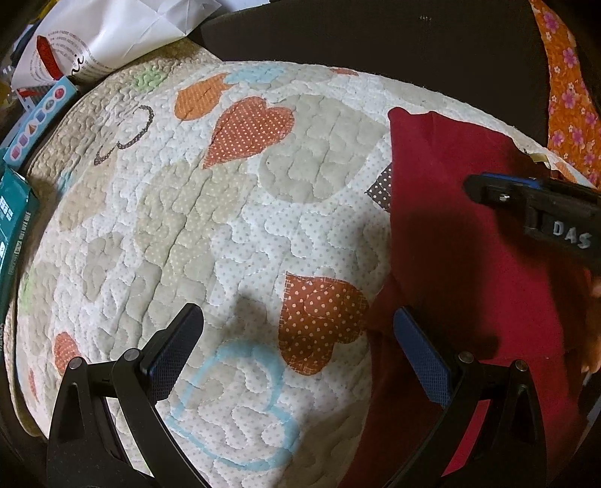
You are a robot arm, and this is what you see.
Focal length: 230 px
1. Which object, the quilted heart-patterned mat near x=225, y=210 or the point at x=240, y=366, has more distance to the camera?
the quilted heart-patterned mat near x=225, y=210
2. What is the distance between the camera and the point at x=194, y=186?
about 18.4 centimetres
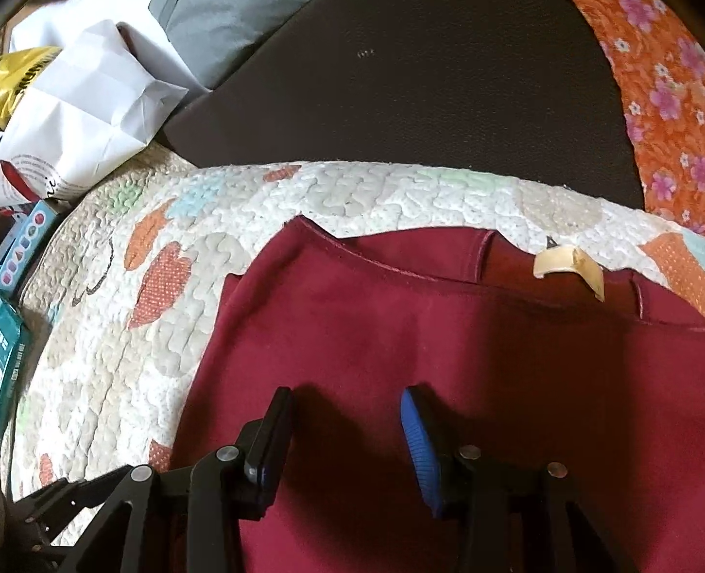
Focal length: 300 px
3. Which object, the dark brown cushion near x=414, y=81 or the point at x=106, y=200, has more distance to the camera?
the point at x=106, y=200
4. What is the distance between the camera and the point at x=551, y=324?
about 11.6 centimetres
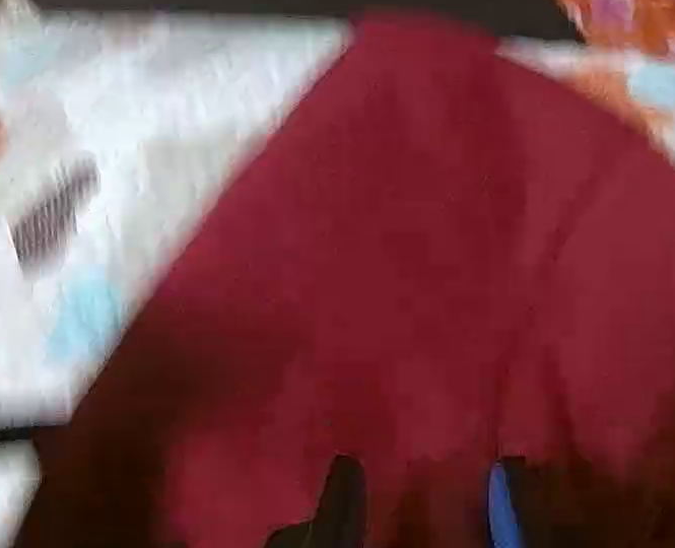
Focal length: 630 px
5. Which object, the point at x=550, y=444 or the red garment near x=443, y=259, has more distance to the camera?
the red garment near x=443, y=259
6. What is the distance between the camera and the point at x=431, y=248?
about 19.6 centimetres
